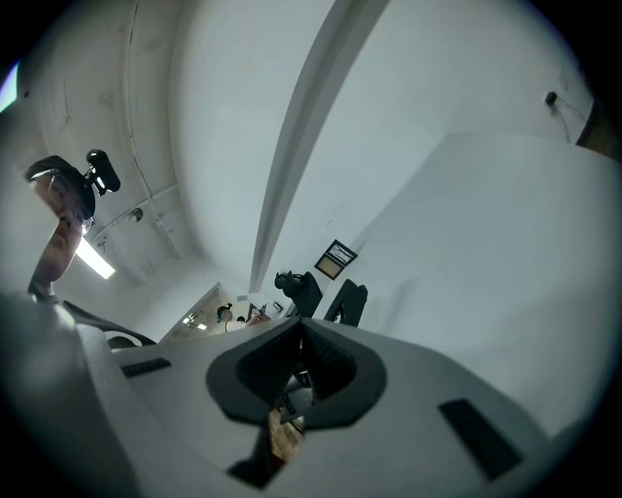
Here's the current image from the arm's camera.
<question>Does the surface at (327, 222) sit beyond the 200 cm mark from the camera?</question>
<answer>Nope</answer>
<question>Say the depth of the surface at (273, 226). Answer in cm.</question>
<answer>Approximately 130.5 cm</answer>
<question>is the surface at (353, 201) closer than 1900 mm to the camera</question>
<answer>Yep</answer>
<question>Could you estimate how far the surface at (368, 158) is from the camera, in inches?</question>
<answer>Approximately 26.4 in</answer>
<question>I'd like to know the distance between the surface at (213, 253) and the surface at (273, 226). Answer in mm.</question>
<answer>Approximately 1514 mm</answer>
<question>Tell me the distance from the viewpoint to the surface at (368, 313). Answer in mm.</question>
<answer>Approximately 353 mm</answer>
